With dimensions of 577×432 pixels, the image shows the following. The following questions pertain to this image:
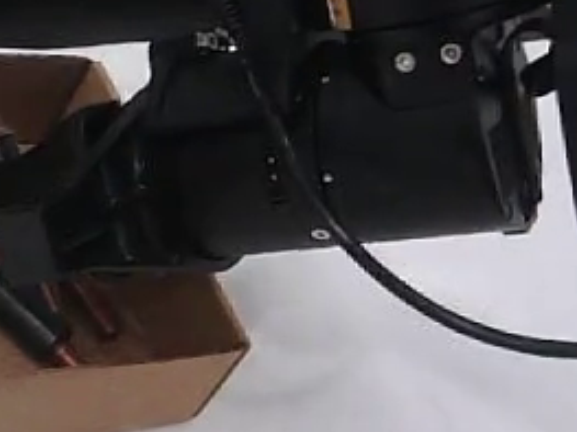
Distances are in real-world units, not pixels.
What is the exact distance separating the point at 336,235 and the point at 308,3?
61 millimetres

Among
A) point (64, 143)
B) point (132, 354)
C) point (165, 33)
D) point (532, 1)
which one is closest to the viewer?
point (532, 1)

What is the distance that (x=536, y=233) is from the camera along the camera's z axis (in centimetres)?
59.9

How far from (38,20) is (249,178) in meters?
0.306

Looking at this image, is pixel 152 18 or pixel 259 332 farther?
pixel 152 18

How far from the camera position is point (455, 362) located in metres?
0.500

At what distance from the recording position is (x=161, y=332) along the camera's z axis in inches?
16.32

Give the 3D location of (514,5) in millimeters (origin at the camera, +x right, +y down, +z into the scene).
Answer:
(51, -48, 251)

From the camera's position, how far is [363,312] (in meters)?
0.495

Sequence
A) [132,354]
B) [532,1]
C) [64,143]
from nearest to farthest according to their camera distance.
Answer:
1. [532,1]
2. [64,143]
3. [132,354]

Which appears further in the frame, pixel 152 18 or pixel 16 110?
pixel 152 18

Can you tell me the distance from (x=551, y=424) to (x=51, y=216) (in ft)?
0.910

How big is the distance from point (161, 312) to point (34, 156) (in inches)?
3.84

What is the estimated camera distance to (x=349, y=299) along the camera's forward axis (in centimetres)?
49.7

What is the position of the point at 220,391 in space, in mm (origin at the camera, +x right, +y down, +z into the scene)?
(-27, 69, 423)

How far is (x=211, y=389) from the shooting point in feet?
1.287

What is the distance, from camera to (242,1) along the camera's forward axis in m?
0.270

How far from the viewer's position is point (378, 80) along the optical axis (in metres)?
0.265

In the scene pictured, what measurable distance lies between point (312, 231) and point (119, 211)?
0.198ft

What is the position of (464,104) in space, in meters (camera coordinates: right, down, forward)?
(0.041, -0.026, 0.259)

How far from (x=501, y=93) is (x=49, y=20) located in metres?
0.357

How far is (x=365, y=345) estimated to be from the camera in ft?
1.578
